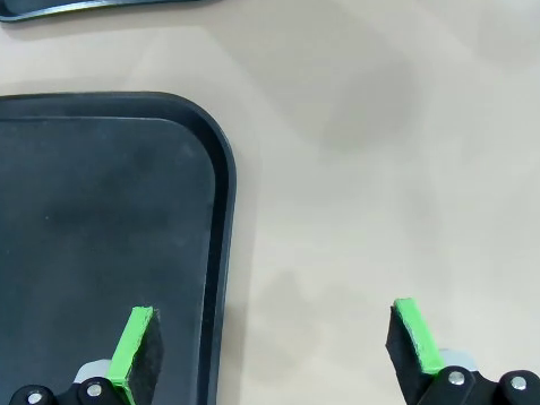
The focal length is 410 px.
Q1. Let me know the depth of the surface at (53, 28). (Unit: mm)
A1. 280 millimeters

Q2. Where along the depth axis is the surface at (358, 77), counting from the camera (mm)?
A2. 255 millimeters

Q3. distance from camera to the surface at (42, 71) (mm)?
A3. 274 millimeters

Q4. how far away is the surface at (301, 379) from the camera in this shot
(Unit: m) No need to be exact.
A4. 0.23 meters

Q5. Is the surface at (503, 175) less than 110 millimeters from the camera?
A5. No

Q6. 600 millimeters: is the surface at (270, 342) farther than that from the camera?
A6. No

